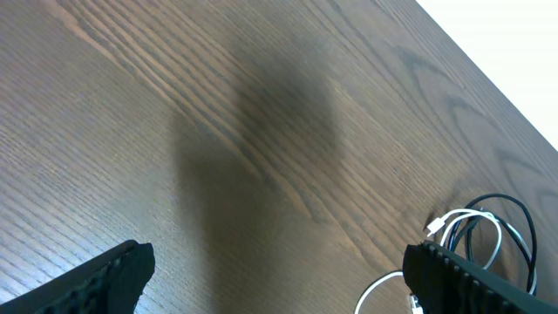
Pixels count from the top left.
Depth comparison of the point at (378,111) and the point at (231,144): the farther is the point at (378,111).
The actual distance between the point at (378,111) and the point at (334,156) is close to 8.7 centimetres.
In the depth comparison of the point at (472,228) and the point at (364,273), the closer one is the point at (364,273).
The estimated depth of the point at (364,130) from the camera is 31.9 centimetres.
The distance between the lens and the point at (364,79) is 33.4 centimetres.
